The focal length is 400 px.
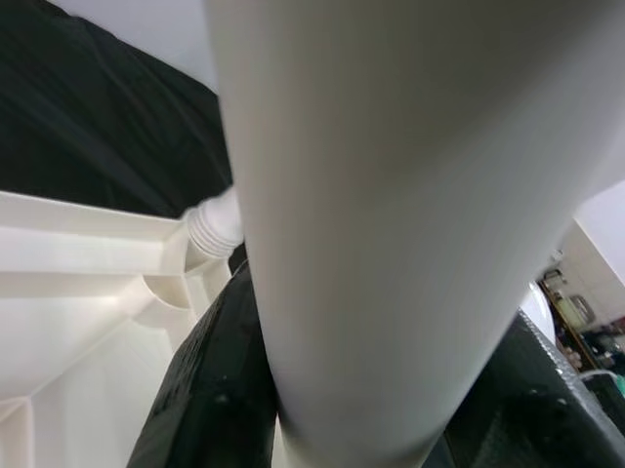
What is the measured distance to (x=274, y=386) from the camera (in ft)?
0.211

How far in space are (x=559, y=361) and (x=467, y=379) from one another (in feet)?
0.053

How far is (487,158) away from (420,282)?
0.061 feet

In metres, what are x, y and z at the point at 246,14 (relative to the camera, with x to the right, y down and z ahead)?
(-0.008, -0.025, 0.046)

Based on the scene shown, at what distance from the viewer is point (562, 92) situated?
43mm

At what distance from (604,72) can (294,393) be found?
2.25 inches

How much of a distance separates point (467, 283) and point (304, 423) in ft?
0.111

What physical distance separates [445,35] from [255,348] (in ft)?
0.163

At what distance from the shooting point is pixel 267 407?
0.198 ft

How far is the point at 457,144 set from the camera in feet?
0.149

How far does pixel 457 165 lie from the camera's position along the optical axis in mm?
47

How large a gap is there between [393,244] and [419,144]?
0.013m

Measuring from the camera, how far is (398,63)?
4.2 cm

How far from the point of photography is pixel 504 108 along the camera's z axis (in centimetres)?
4.4

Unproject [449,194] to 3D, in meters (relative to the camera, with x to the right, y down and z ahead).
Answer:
(0.016, -0.005, 0.048)

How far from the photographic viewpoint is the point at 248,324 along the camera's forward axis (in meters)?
0.066

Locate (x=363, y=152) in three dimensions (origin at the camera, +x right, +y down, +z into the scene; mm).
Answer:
(6, -10, 47)

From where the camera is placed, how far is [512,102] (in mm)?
43
